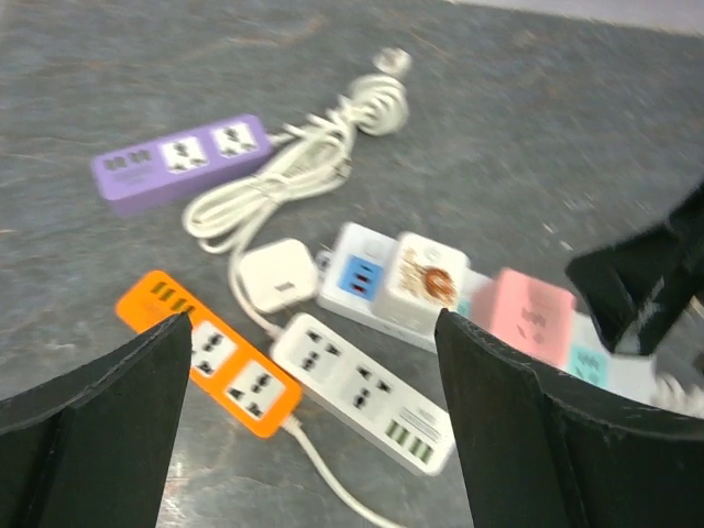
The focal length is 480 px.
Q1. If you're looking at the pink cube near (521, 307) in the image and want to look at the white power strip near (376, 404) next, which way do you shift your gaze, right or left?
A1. Left.

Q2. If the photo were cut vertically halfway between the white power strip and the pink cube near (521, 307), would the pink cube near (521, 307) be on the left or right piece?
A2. Right.

